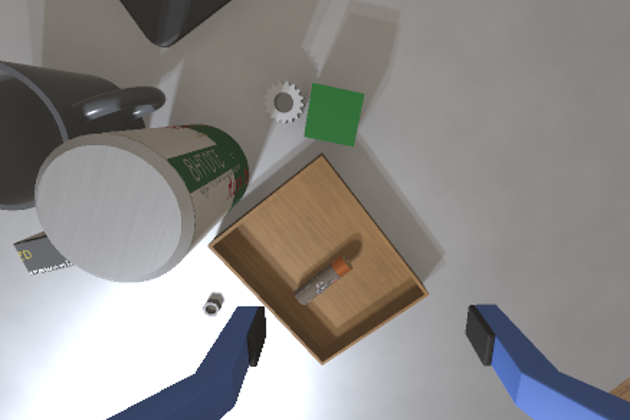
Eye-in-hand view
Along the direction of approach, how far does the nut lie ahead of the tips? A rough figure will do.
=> 16 centimeters.
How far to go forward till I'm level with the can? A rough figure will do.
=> 5 centimeters.
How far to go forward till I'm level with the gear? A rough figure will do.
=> 16 centimeters.
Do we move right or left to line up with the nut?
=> Left.
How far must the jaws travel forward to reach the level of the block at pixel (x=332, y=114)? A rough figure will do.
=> 14 centimeters.
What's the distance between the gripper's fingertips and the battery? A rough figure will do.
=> 17 centimeters.
